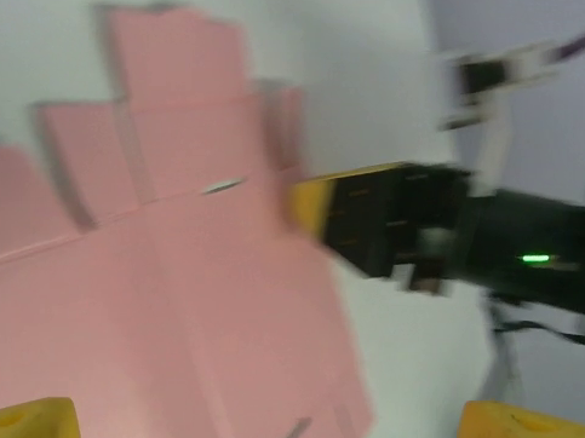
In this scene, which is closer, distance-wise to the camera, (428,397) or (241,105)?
(241,105)

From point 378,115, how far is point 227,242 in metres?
0.239

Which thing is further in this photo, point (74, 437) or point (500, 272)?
point (500, 272)

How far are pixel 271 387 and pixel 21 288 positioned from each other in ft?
0.485

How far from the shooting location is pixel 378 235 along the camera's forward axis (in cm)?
24.1

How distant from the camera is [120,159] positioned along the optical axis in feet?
0.635

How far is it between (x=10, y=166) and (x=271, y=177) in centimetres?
15.2

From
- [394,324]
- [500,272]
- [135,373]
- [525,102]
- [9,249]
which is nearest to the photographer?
[9,249]

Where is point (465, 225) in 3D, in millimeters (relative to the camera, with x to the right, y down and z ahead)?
(81, 3, 228)

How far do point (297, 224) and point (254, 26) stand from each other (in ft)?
0.400

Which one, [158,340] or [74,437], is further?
[158,340]

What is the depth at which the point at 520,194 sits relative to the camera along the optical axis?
0.764ft

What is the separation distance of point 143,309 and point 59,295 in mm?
38

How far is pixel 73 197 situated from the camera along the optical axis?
173mm

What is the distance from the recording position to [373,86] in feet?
1.403

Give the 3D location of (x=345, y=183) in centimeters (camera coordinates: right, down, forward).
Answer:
(2.7, -1.8, 25.0)

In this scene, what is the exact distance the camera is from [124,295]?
0.185 metres

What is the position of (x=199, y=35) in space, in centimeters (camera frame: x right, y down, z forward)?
(-4.8, -9.4, 24.6)

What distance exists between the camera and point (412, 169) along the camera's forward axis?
234 mm

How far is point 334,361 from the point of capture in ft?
1.026

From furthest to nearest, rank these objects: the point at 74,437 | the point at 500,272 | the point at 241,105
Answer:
the point at 241,105 → the point at 500,272 → the point at 74,437

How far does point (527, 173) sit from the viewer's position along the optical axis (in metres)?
0.641

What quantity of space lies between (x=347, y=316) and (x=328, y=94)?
16.1cm
